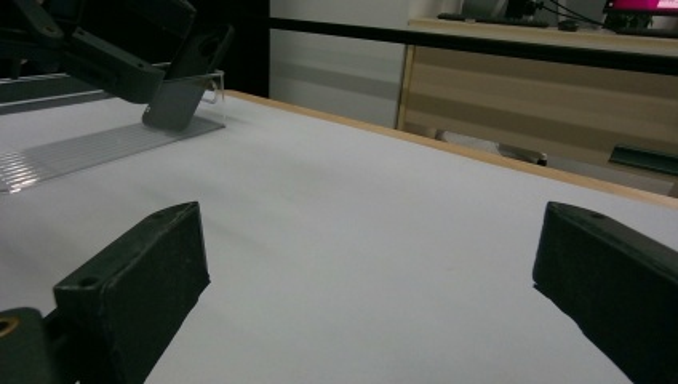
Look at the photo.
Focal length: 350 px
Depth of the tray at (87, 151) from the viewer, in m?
Looking through the camera, the tray at (87, 151) is about 0.375 metres away.
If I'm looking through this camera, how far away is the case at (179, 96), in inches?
The case at (179, 96) sits 16.0 inches from the camera.
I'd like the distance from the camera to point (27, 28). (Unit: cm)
The depth of point (27, 28) is 15.1 centimetres.
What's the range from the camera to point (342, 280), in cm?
The estimated depth of point (342, 280) from the camera is 22.8 centimetres.
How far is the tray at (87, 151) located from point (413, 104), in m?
Taking depth into account, the tray at (87, 151) and point (413, 104) are 1.344 metres apart.
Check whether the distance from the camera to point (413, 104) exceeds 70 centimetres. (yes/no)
yes
